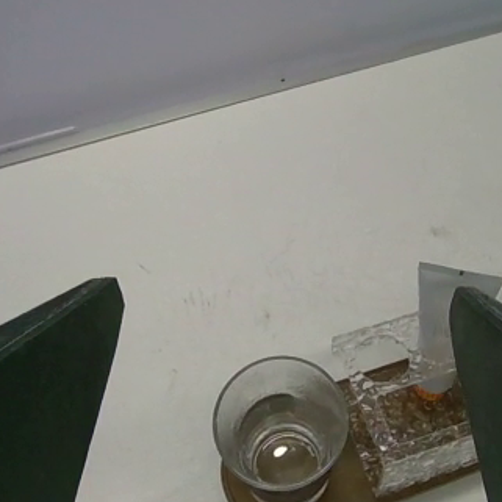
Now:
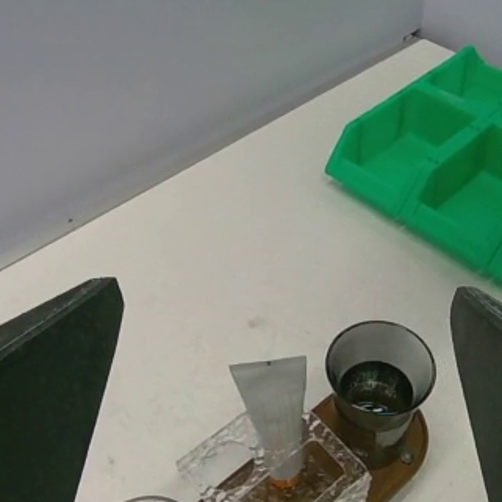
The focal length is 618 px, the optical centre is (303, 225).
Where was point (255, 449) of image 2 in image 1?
[413, 353]
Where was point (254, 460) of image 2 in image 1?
[408, 363]
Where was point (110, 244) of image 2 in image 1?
[316, 113]
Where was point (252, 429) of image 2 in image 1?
[416, 332]
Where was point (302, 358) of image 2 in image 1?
[499, 279]
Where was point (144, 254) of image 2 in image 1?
[346, 131]
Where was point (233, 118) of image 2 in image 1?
[473, 15]
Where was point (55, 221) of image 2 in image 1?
[270, 77]
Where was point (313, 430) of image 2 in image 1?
hidden
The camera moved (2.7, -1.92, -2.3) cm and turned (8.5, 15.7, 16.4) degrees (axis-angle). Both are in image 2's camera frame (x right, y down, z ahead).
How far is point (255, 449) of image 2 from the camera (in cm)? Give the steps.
Same point in image 1: (413, 353)
Lens distortion: small
With the camera's turn undone = (413, 353) rotated by (-8.5, -15.7, -16.4) degrees = (291, 435)
Disparity in x = 291 − 255 = 36 px
Pixels from centre = 291 − 303 = -12 px
Depth = (focal length × move right − pixels from centre × move ahead) ÷ disparity = (618 × 2.7 − (-12) × (-2.3)) ÷ 36 = (1668.6 − 27.6) ÷ 36 = 1641 ÷ 36 = 45.6 cm
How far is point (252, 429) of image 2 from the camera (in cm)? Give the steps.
Same point in image 1: (416, 332)
Lens distortion: small
With the camera's turn undone = (416, 332) rotated by (-8.5, -15.7, -16.4) degrees = (288, 413)
Disparity in x = 288 − 252 = 36 px
Pixels from centre = 288 − 303 = -15 px
Depth = (focal length × move right − pixels from centre × move ahead) ÷ disparity = (618 × 2.7 − (-15) × (-2.3)) ÷ 36 = (1668.6 − 34.5) ÷ 36 = 1634.1 ÷ 36 = 45.4 cm
